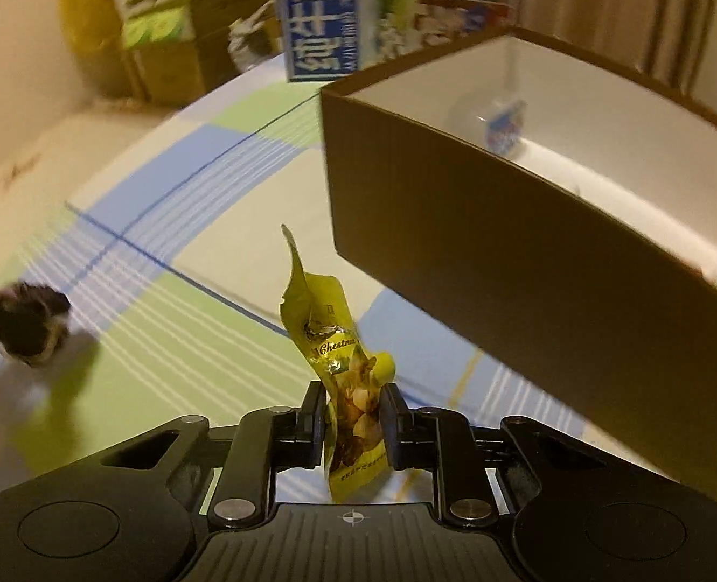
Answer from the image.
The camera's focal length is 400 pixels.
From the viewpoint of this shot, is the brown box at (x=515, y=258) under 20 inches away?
yes

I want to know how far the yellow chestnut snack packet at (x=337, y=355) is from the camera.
5.5 inches from the camera.

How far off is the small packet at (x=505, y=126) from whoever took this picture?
Its depth is about 12.3 inches.

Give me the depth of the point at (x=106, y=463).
Somewhere near 2.5 inches.

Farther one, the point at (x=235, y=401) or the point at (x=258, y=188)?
My answer is the point at (x=258, y=188).

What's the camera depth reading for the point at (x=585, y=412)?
Looks like 7.3 inches.

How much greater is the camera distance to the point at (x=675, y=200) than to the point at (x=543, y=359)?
The point at (x=675, y=200) is 3.4 inches farther back.

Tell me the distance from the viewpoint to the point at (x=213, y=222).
11.5 inches from the camera.

